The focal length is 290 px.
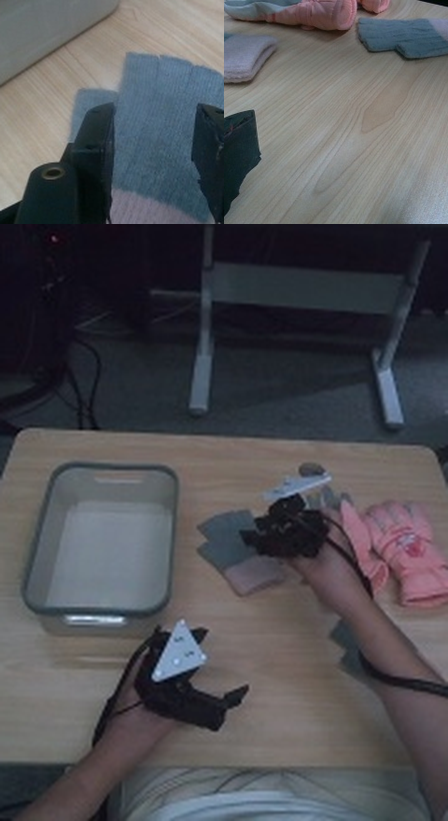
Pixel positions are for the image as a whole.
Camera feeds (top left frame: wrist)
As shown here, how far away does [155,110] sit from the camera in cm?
18.3

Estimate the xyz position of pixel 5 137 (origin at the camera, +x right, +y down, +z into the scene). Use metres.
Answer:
(-0.069, 0.016, 0.189)

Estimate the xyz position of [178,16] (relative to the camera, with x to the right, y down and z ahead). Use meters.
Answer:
(0.057, -0.081, 0.239)

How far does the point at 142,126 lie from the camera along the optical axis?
0.582 feet

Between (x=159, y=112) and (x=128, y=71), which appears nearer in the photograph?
(x=159, y=112)

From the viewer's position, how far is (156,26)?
23.4 cm

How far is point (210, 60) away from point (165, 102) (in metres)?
0.06

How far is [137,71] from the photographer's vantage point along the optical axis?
0.20m

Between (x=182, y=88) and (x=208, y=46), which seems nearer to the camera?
(x=182, y=88)

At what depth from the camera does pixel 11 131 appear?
19.1 cm

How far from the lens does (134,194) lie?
155mm

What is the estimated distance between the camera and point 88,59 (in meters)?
0.22

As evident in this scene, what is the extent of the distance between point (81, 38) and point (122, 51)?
0.04 metres

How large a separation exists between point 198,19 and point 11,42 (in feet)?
0.49

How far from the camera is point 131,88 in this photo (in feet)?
0.64

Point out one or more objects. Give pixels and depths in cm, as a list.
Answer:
- grey glove [177, 121]: 17.7 cm

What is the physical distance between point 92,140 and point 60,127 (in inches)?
4.51
